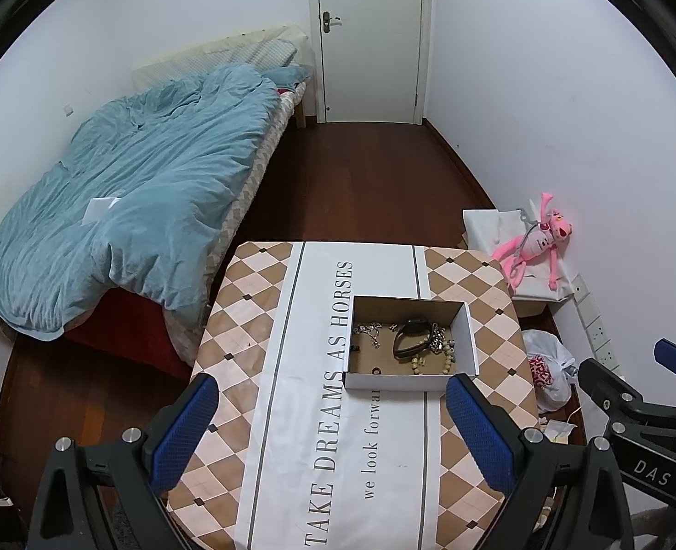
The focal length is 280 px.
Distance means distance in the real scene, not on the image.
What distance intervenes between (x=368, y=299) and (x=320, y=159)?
1559 mm

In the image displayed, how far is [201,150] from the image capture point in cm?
66.5

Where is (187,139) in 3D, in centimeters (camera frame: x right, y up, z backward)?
(-48.0, 44.8, -74.2)

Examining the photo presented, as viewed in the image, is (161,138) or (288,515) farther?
(161,138)

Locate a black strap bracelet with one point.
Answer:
[413,338]

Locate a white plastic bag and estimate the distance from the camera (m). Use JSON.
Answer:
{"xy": [553, 366], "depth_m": 0.626}

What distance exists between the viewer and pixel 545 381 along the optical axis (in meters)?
0.61

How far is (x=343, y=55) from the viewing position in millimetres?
1742

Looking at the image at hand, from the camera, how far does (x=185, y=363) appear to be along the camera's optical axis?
0.57 metres

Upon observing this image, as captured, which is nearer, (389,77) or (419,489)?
(419,489)

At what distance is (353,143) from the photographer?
1925 millimetres

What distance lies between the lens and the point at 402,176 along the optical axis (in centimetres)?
159.6

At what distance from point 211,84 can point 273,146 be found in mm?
902

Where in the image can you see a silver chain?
(370, 331)

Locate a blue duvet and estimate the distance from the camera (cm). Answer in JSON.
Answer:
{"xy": [144, 188], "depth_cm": 46.8}

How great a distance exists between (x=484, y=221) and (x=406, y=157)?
99.0 centimetres

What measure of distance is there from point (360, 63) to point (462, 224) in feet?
5.21

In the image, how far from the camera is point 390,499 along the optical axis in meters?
0.28

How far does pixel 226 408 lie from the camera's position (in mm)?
360

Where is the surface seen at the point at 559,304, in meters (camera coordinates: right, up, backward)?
(0.823, -0.092, -0.801)

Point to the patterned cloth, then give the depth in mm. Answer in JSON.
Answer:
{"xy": [282, 441], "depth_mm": 332}

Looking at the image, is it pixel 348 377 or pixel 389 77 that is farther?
pixel 389 77

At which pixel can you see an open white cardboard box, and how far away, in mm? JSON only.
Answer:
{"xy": [409, 382], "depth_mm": 345}
